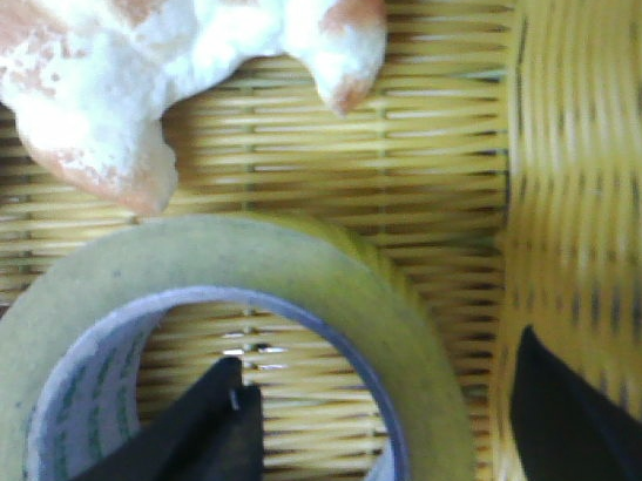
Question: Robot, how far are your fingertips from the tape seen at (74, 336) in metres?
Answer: 0.068 metres.

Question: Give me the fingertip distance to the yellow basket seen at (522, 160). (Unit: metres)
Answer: 0.081 metres.

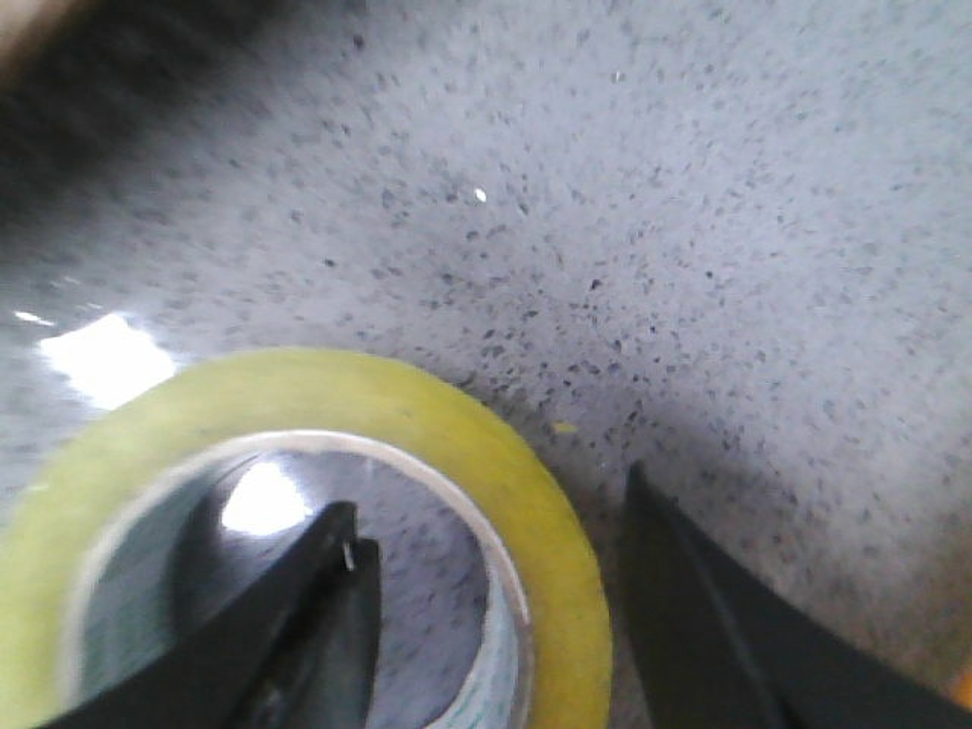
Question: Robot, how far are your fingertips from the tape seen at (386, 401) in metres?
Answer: 0.035 metres.

